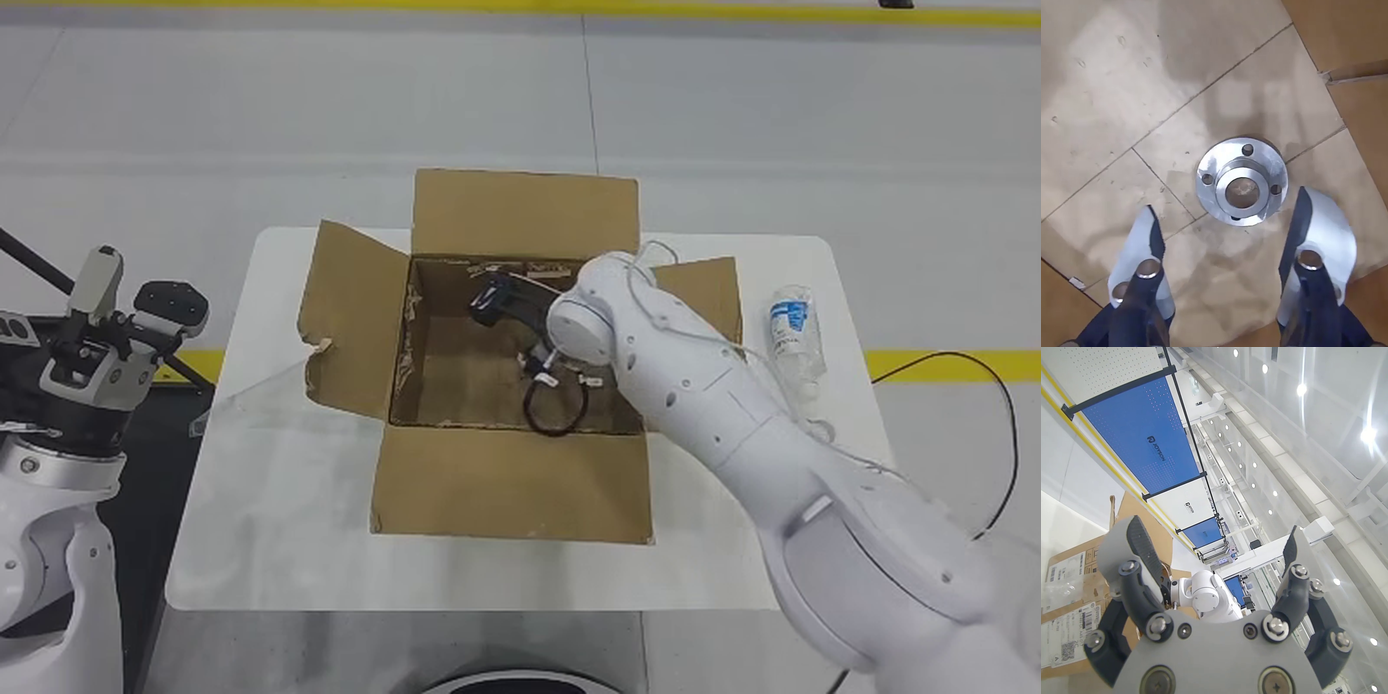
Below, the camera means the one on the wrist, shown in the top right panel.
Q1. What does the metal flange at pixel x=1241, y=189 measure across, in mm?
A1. It's about 55 mm across.

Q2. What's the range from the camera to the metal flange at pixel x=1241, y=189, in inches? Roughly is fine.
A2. It's about 6 in away.

